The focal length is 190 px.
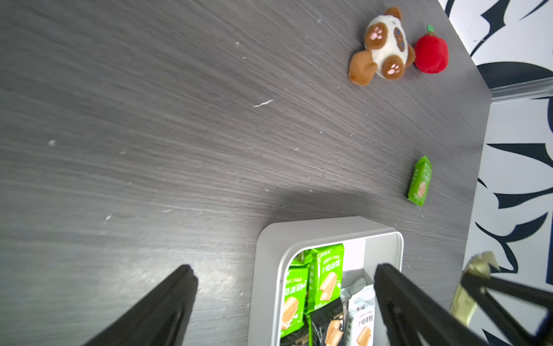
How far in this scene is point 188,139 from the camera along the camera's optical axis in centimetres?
17.0

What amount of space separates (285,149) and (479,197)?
28.33 inches

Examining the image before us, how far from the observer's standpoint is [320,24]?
0.236 meters

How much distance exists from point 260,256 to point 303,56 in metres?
0.214

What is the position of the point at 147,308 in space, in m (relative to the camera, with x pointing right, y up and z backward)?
(-0.046, -0.046, -0.068)

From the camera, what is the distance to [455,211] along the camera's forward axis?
0.488 meters

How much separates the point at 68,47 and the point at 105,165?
77 millimetres

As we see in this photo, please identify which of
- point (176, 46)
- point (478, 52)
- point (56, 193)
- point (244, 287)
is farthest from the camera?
point (478, 52)

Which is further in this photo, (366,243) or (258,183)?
(366,243)

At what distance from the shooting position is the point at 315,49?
23.4 centimetres

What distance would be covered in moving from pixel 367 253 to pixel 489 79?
0.648m

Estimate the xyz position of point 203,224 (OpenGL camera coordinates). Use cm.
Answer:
(-7.1, -4.9, -18.0)

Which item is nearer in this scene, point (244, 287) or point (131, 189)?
point (131, 189)

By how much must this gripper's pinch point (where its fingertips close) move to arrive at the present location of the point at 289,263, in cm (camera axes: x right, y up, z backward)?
(0.9, -2.4, -6.6)

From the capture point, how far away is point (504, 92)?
0.561 metres

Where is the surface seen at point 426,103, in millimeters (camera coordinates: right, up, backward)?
(292, 120, -381)

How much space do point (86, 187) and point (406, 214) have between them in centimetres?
44.5

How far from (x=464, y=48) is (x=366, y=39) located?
409 mm

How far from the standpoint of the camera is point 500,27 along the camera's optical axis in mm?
440

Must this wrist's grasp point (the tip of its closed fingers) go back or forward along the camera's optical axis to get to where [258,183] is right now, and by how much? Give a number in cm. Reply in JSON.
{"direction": "forward", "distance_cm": 11.1}

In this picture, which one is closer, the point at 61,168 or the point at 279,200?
the point at 61,168

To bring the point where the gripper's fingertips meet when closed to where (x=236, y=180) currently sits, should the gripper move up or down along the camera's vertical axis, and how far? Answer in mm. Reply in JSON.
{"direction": "up", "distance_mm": 39}

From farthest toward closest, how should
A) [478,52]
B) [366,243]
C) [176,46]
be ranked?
[478,52], [366,243], [176,46]

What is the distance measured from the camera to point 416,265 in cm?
39.8

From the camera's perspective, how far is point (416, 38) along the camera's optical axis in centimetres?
34.8

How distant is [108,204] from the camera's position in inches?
5.72

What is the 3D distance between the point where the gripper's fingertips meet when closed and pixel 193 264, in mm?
119
